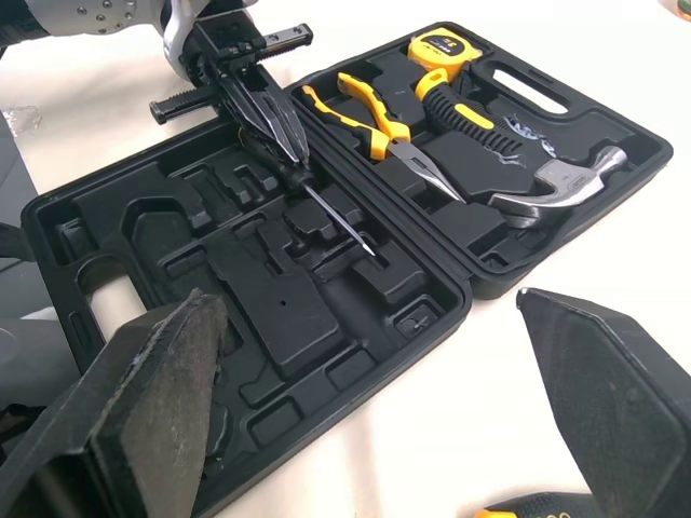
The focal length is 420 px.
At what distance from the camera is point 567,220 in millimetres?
265

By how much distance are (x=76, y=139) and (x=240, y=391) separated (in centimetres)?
27.8

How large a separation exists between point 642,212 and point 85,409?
35.6 cm

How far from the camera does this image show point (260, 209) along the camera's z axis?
0.955ft

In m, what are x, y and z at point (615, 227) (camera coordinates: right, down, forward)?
(0.190, -0.020, 0.297)

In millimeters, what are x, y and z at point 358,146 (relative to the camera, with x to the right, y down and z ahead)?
(9, -79, 305)

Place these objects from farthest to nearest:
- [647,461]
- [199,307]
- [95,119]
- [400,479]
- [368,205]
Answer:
1. [95,119]
2. [368,205]
3. [400,479]
4. [199,307]
5. [647,461]

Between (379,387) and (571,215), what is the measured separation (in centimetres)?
16.4

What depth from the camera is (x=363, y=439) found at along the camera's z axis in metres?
0.219

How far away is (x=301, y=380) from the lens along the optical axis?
0.742 feet

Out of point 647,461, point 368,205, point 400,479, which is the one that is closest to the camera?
point 647,461

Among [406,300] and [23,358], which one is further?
[23,358]

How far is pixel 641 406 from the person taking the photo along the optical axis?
6.1 cm

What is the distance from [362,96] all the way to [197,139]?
0.433 ft

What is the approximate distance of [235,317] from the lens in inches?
9.74

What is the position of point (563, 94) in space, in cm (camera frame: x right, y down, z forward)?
(17.3, -12.9, 33.8)

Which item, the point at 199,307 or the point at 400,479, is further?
the point at 400,479

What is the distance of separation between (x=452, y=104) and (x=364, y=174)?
0.326ft

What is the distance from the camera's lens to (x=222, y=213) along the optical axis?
0.948ft

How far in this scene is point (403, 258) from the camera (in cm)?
25.5

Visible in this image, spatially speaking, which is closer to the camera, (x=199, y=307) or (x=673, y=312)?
(x=199, y=307)

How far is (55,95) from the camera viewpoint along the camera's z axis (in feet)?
1.300

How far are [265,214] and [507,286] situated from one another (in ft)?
0.532
